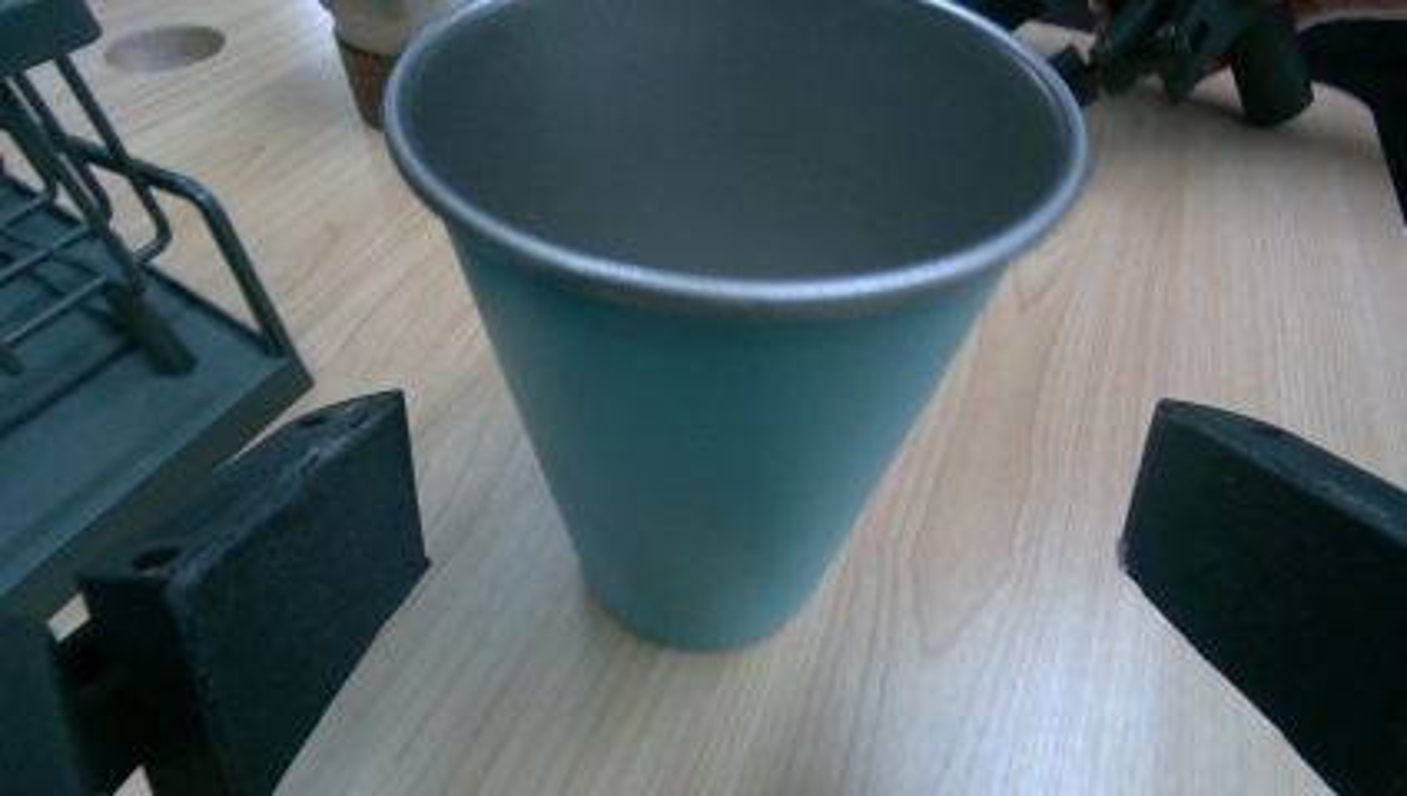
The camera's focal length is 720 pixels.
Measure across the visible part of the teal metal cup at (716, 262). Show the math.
Actual span ≈ 8.2 cm
Endpoints: (404, 55), (924, 401)
Span in the image = √((924 − 404)² + (401 − 55)²) = 625 px
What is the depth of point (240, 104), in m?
0.300
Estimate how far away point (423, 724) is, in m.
0.146
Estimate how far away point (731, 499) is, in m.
0.102
